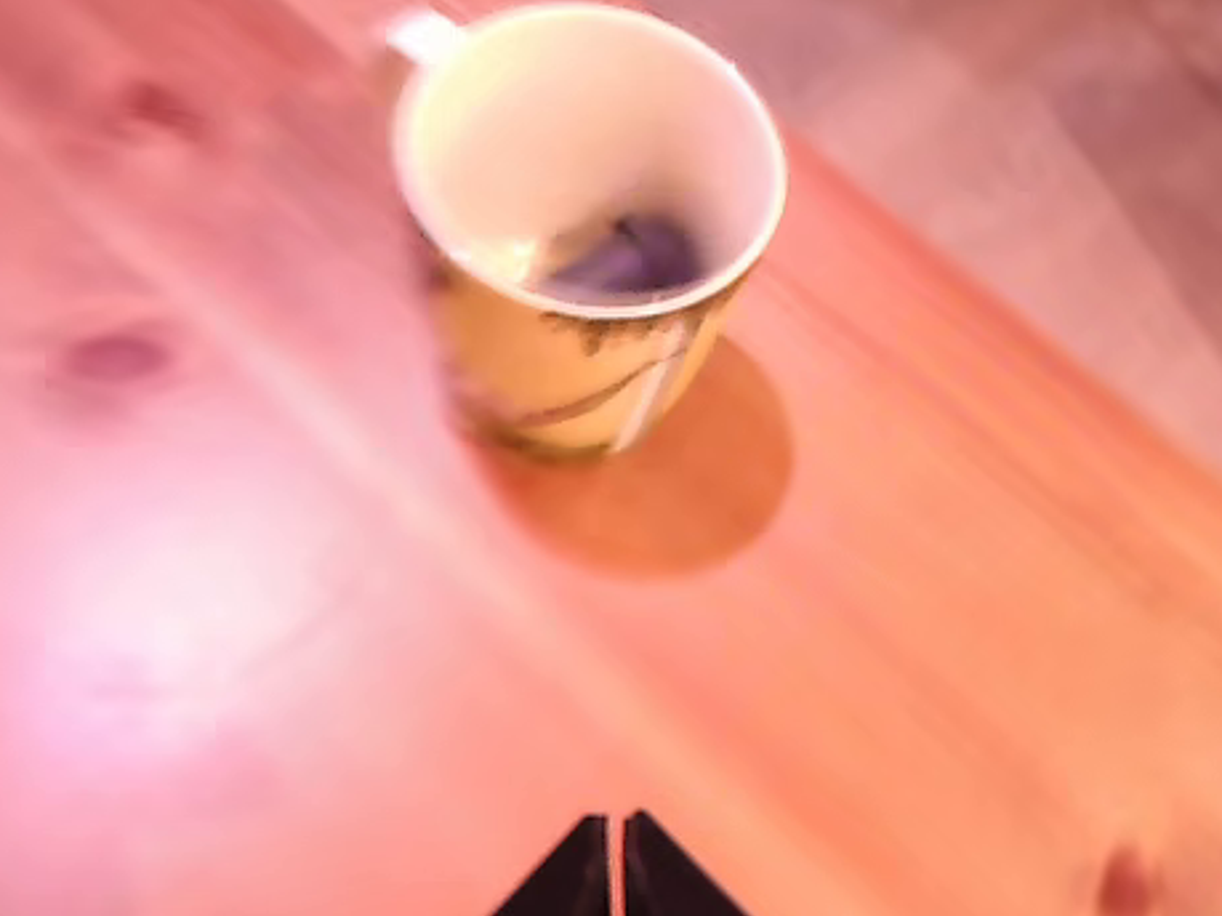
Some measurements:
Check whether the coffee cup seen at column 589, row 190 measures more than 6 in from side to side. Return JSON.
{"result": false}
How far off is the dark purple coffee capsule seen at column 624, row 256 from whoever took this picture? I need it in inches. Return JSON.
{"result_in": 13.1}
